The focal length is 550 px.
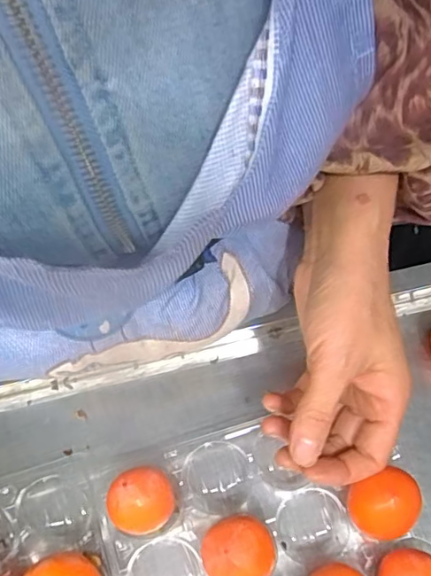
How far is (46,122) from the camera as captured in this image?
0.568ft

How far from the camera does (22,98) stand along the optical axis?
16.6 centimetres

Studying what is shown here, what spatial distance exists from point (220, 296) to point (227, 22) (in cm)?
17.5

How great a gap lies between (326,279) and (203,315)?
87 millimetres

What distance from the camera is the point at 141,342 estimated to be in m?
0.325

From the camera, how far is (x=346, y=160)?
0.272m

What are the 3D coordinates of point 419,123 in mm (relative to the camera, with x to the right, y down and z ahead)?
(106, -84, 291)

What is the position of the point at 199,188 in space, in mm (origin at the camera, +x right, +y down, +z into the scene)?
(-5, -32, 189)

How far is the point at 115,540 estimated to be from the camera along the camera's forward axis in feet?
1.064

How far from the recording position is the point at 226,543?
0.296 metres

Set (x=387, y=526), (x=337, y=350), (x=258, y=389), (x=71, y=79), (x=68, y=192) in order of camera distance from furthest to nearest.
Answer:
(x=258, y=389)
(x=387, y=526)
(x=337, y=350)
(x=68, y=192)
(x=71, y=79)

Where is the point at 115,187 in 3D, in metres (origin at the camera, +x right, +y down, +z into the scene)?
(-0.033, -0.032, 0.194)

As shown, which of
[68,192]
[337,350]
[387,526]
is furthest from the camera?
[387,526]

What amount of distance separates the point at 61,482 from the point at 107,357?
0.352 feet

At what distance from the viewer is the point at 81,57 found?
164 millimetres

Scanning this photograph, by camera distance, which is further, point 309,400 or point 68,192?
point 309,400

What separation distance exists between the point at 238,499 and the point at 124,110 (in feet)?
0.886

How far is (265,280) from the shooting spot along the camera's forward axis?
0.337 meters

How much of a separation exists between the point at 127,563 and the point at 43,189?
0.235 metres

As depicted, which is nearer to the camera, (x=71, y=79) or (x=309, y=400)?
(x=71, y=79)

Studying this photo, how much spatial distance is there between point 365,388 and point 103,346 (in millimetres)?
148

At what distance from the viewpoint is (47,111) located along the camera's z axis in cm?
17.1

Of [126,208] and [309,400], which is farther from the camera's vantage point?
[309,400]
